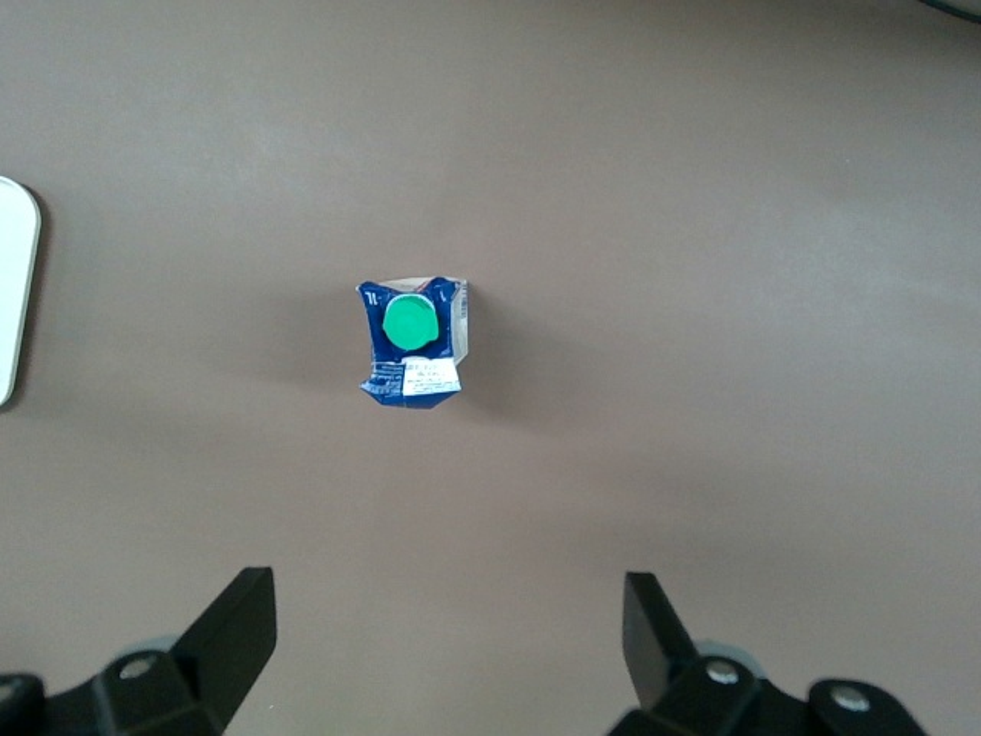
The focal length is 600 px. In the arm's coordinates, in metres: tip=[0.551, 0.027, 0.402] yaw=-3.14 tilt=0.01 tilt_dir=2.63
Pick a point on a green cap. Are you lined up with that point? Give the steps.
Green cap: pixel (410, 322)
Spot straight below the gripper: (474, 381)
Error right in the image ≈ -0.035 m
Error up in the image ≈ 0.064 m
Image right, in the arm's axes = (cos(yaw), sin(yaw)) = (cos(-3.14), sin(-3.14)) = (-1.000, -0.002)
Image up, in the arm's axes = (-sin(yaw), cos(yaw)) = (0.002, -1.000)
Move = error right × image right + error up × image up = -0.035 × (-1.000, -0.002) + 0.064 × (0.002, -1.000) = (0.035, -0.064) m
Target = tip + move = (0.551, 0.027) + (0.035, -0.064) = (0.586, -0.037) m
Length of the move = √(0.035² + (-0.064)²) = 0.073 m
Lined up (within 0.02 m)? 0.073 ≥ 0.02, so no
